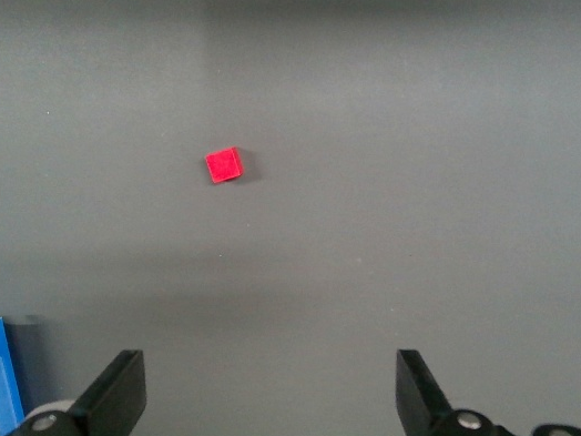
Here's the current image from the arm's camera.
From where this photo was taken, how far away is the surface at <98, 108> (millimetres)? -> 560
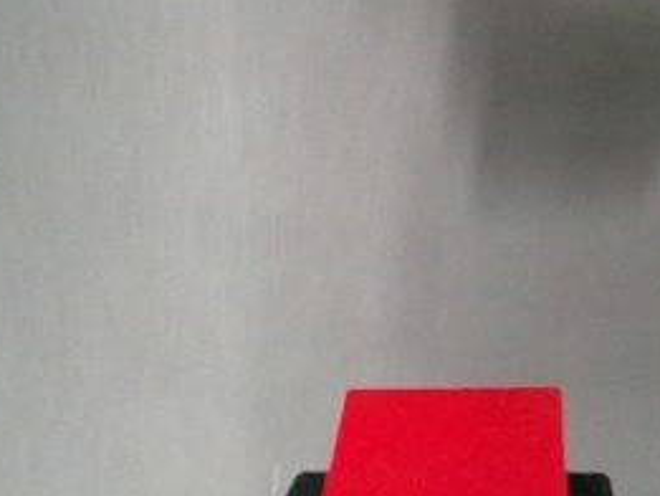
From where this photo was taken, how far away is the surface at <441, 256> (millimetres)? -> 210
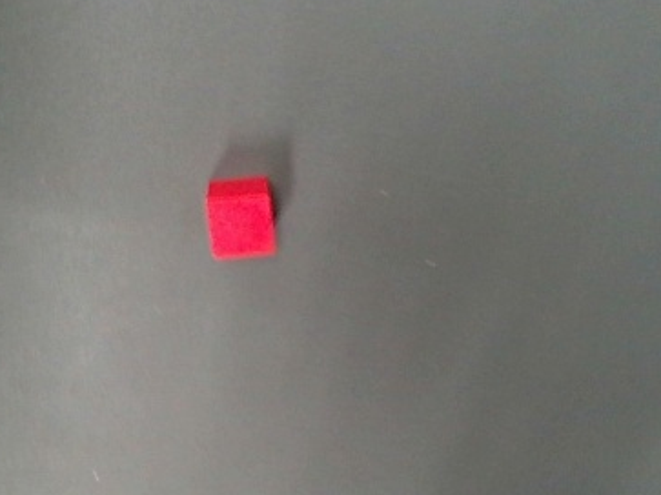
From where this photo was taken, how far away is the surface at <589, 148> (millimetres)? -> 443
